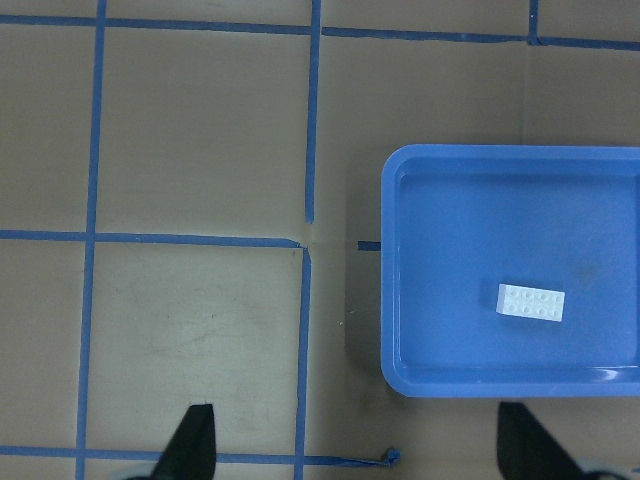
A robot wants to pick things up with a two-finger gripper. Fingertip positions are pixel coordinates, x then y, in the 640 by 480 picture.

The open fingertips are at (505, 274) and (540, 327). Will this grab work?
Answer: Yes

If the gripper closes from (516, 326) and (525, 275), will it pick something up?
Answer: Yes

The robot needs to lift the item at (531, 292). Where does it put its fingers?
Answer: [[524, 325], [529, 277]]

